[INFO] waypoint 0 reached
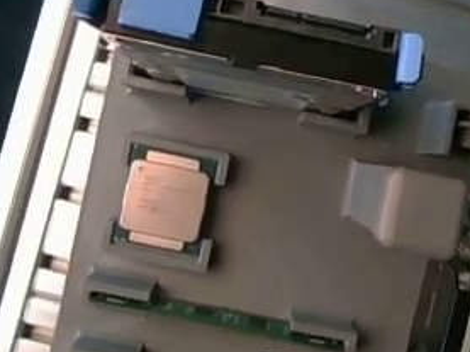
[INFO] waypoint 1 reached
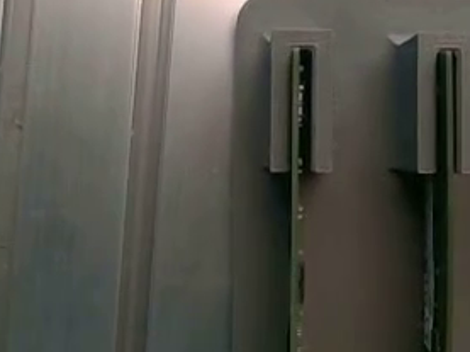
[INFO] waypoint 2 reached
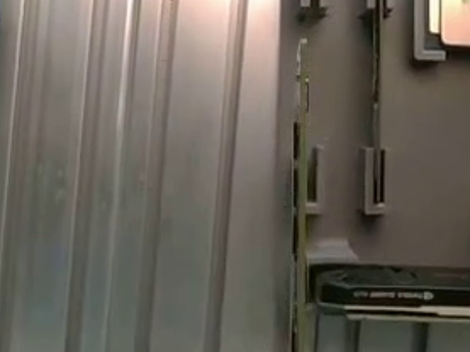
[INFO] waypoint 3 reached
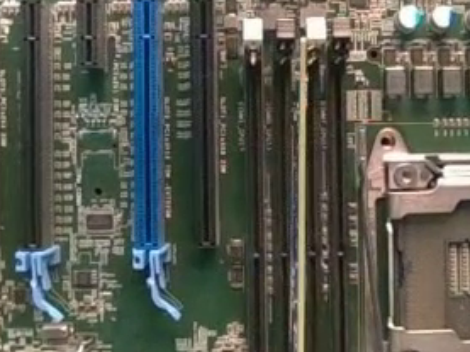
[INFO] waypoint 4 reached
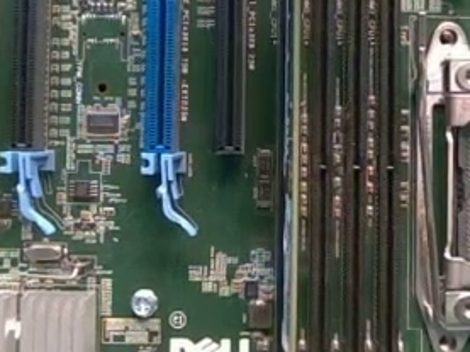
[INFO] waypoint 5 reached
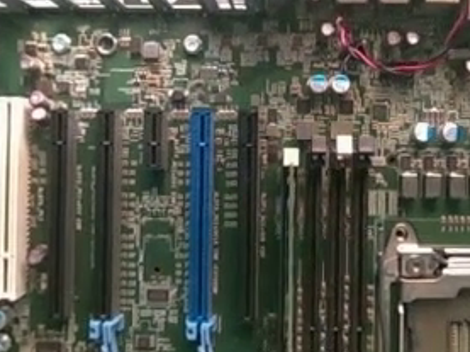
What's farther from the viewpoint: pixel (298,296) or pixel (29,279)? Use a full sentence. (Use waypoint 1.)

Looking at pixel (298,296) and pixel (29,279), the one further back is pixel (29,279).

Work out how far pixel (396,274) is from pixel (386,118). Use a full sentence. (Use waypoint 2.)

The distance separating pixel (396,274) and pixel (386,118) is roughly 9.1 cm.

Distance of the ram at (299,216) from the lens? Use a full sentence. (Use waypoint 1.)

The ram at (299,216) is at a depth of 17.0 cm.

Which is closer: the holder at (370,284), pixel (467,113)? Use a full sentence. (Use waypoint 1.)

Measured from the camera, the closer of the holder at (370,284) and pixel (467,113) is pixel (467,113).

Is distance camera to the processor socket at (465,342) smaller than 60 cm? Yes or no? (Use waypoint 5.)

Yes

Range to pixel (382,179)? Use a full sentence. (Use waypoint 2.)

The camera is separated from pixel (382,179) by 35.8 cm.

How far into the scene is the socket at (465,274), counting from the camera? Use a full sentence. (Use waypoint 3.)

The estimated depth of the socket at (465,274) from the camera is 24.7 cm.

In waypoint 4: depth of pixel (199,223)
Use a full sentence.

Pixel (199,223) is at a depth of 20.9 cm.

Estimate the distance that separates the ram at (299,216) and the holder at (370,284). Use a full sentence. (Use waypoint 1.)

The ram at (299,216) and the holder at (370,284) sit about 3.4 cm from each other.

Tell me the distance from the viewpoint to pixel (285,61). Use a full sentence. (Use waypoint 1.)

From the lens, pixel (285,61) is about 16.4 cm away.

